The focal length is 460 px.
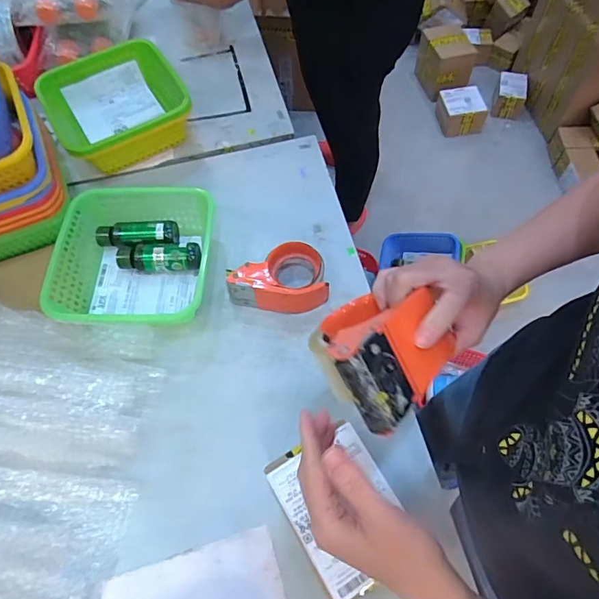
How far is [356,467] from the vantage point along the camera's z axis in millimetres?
280

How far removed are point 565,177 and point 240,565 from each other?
1.698 meters

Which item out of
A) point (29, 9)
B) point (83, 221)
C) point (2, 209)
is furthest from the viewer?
point (29, 9)

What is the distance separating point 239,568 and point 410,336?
40.1cm

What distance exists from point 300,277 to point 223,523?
1.180ft

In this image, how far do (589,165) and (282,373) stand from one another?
1.532 m

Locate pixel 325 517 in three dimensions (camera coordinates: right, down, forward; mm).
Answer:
(17, 142, 301)

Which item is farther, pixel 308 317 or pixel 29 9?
pixel 29 9

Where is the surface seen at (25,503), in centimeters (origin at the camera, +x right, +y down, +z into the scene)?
(-32.8, 24.4, 56.0)

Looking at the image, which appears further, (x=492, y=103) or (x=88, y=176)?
(x=492, y=103)

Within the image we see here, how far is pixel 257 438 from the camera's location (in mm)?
617

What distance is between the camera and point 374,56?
3.408ft

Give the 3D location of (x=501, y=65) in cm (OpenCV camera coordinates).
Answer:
(88.5, -102.6, 197.7)

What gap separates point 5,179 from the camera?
62.3 cm

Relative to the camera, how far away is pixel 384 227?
5.651 ft

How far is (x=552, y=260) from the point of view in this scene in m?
0.409

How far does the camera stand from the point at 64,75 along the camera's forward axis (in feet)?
2.722

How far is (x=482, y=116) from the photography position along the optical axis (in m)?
1.850

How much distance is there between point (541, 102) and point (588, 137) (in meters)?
0.231

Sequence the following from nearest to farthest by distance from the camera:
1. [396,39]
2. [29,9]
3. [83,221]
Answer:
[83,221], [29,9], [396,39]

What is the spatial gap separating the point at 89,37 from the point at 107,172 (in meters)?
0.314

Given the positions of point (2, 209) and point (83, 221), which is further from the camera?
point (83, 221)

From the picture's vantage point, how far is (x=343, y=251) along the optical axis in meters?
0.741
